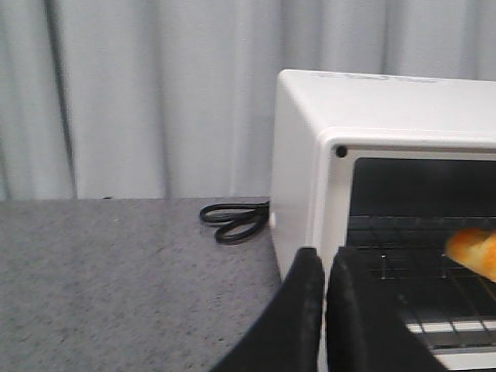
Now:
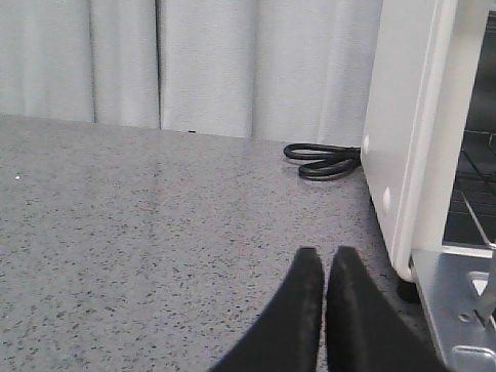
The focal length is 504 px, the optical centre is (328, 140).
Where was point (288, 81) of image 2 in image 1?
[197, 142]
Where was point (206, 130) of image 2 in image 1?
[121, 194]
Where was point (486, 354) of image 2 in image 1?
out of view
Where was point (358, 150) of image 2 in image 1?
[267, 207]
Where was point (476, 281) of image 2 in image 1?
hidden
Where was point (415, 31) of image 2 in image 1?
[302, 165]
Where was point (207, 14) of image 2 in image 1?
[112, 91]
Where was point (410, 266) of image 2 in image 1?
hidden
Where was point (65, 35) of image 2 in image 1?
out of view
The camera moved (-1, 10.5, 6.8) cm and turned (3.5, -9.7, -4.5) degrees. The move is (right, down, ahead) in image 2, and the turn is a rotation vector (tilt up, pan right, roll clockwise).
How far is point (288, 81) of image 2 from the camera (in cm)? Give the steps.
Match in image 1: (197, 142)
Lens distortion: small
Corrected for the turn = (197, 142) rotated by (-3.5, 9.7, 4.5) degrees = (284, 166)
Parallax in y = 166 - 81 = 85 px
Pixels from centre = 166 - 140 = 26 px
Depth = (focal length * move down - pixels from centre * move ahead) / parallax = (504 * 10.5 - 26 * 6.8) / 85 = (5292 - 176.8) / 85 = 5115.2 / 85 = 60.2 cm
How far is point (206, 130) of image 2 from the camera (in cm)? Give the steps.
Match in image 1: (121, 194)
Lens distortion: small
Corrected for the turn = (121, 194) rotated by (-3.5, 9.7, 4.5) degrees = (209, 209)
Parallax in y = 209 - 130 = 79 px
Pixels from centre = 209 - 140 = 69 px
Depth = (focal length * move down - pixels from centre * move ahead) / parallax = (504 * 10.5 - 69 * 6.8) / 79 = (5292 - 469.2) / 79 = 4822.8 / 79 = 61.0 cm
